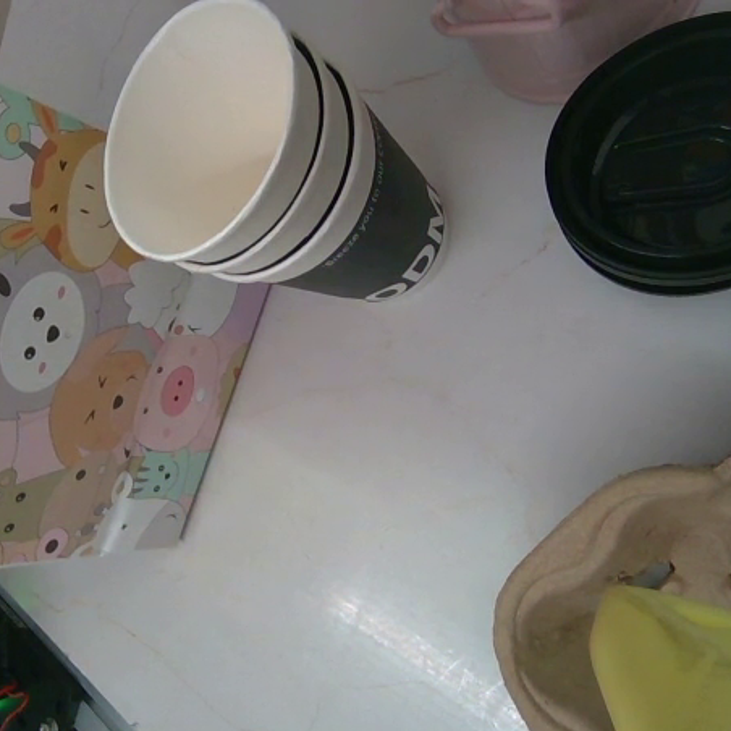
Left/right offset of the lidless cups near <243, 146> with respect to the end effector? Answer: 1.5 cm to the left
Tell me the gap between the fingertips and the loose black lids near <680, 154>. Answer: 22.6 cm
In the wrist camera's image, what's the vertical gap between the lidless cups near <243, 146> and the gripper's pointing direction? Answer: 4.4 cm up
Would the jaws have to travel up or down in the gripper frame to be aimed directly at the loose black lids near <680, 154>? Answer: up
